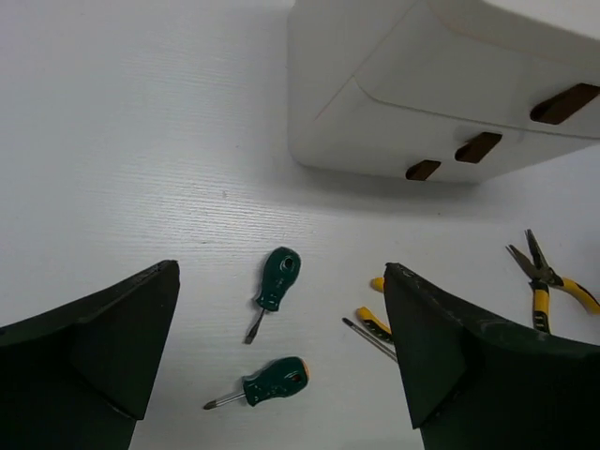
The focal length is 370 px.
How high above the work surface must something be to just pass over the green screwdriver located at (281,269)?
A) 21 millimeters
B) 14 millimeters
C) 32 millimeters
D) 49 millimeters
C)

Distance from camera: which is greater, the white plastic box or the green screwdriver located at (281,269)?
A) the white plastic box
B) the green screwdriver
B)

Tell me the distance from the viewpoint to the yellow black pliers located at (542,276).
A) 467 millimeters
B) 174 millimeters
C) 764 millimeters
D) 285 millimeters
A)

